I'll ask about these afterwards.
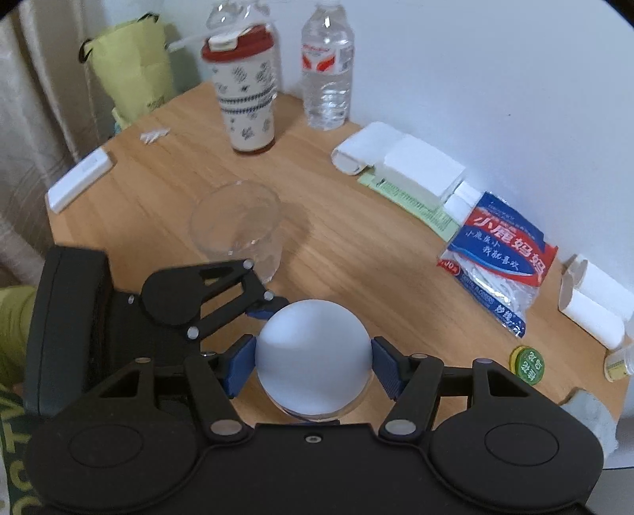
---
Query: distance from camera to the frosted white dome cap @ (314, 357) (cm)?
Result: Approximately 12.5cm.
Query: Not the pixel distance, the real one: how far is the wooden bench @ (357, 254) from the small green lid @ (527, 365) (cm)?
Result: Approximately 22.7cm.
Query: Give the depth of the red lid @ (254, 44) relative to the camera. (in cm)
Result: Approximately 25.2cm.
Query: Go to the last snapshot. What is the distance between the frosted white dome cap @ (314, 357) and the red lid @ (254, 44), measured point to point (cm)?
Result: Approximately 32.9cm.
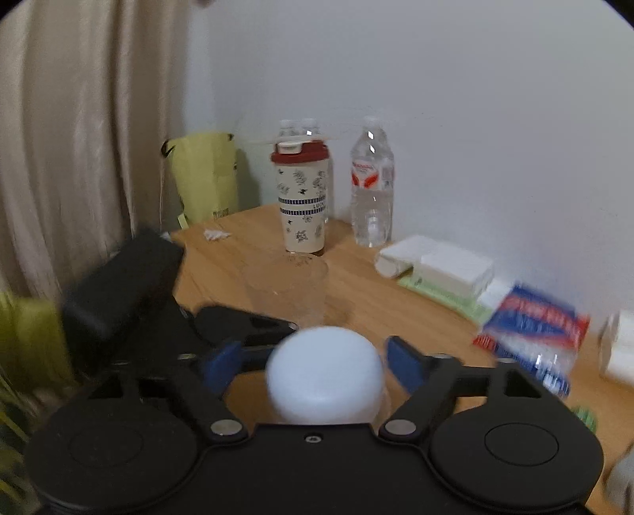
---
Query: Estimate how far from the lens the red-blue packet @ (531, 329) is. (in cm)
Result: Approximately 25.4cm.
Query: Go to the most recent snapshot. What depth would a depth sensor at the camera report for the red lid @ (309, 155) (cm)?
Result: Approximately 39.4cm.
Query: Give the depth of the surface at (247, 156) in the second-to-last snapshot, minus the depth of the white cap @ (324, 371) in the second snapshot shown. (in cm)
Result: 28.1cm.
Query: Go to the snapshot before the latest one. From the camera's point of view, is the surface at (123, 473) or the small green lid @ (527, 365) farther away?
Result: The small green lid @ (527, 365).
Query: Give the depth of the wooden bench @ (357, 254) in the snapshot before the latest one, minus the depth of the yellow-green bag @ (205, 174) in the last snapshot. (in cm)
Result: -36.7cm.
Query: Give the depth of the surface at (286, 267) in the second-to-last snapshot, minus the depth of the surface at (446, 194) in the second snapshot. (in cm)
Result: -9.5cm.
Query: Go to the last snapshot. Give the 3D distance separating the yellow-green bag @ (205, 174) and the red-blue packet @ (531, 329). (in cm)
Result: Approximately 74.3cm.
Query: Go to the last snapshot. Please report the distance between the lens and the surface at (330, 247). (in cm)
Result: Approximately 53.0cm.
